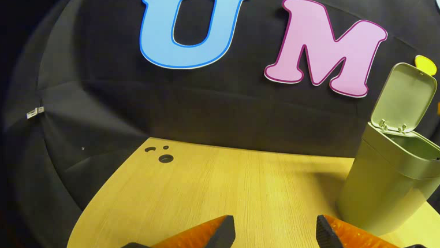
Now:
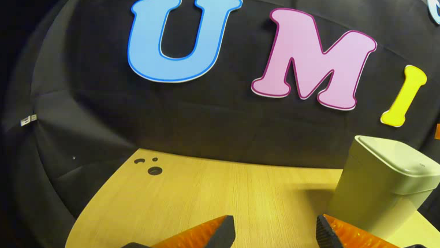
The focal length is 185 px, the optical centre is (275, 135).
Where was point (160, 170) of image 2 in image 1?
[171, 158]
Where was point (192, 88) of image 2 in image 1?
[205, 75]
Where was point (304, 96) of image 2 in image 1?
[316, 82]
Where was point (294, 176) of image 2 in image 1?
[305, 164]
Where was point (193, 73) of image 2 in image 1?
[206, 60]
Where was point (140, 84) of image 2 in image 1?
[152, 72]
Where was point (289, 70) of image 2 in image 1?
[302, 56]
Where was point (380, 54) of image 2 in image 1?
[390, 43]
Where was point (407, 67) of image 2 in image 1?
[418, 57]
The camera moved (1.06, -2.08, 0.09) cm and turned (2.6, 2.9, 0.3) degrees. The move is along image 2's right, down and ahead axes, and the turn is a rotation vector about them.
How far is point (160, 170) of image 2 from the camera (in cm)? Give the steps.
Match in image 1: (171, 158)
Lens distortion: too large to triangulate
Estimated depth ≈ 52.8 cm
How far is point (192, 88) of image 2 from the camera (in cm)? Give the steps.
Match in image 1: (205, 75)
Lens distortion: too large to triangulate
Estimated depth ≈ 47.1 cm
